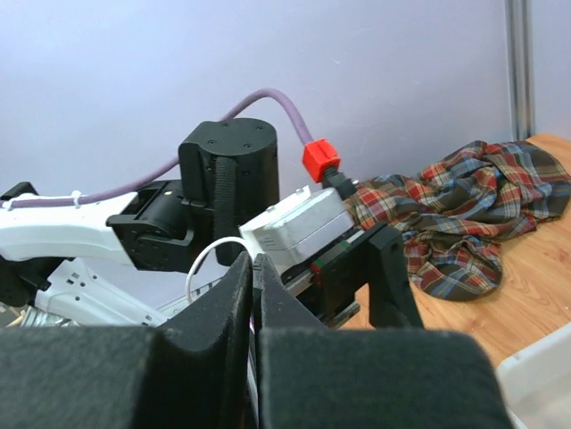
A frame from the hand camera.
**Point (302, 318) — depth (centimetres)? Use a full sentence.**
The camera sees point (302, 318) at a depth of 8.4 cm.

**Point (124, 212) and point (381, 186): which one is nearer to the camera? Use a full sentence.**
Looking at point (124, 212) and point (381, 186), what sits nearer the lens is point (124, 212).

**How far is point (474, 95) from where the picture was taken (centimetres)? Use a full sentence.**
Point (474, 95) is at a depth of 80.0 cm.

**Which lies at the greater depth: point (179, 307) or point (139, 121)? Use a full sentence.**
Comparing how far point (179, 307) and point (139, 121) are from the camera, the farther is point (179, 307).

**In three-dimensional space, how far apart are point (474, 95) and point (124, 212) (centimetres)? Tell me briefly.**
Straight-line distance, point (474, 95) to point (124, 212): 74.8 cm.

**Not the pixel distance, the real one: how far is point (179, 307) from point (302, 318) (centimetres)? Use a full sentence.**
Between point (179, 307) and point (302, 318), the distance is 78.3 cm.

